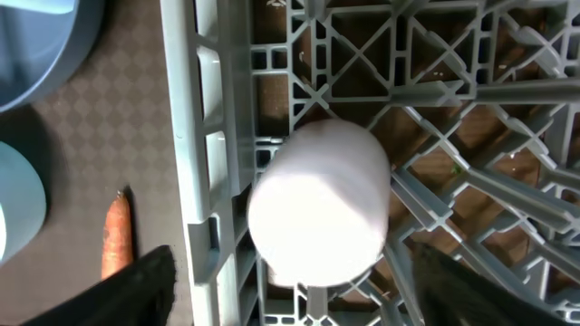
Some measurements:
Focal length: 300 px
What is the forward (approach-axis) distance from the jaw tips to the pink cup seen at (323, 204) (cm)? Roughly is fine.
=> ~2 centimetres
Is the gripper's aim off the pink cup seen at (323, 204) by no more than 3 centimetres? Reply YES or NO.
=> YES
